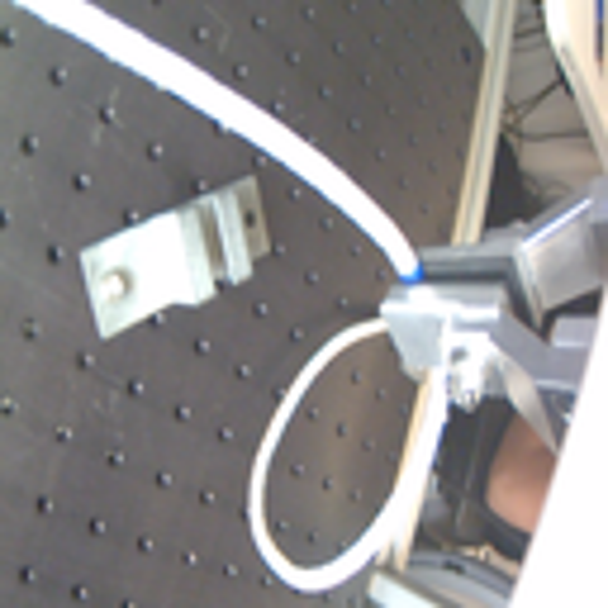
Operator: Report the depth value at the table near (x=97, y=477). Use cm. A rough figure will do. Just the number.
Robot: 20
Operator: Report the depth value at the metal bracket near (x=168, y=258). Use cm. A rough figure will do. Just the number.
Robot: 21
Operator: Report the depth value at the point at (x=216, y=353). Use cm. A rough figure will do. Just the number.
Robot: 23
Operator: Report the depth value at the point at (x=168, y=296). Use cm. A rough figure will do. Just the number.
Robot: 21
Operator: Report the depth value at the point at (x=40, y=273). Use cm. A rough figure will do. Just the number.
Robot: 18
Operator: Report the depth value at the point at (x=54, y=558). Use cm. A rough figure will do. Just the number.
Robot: 18
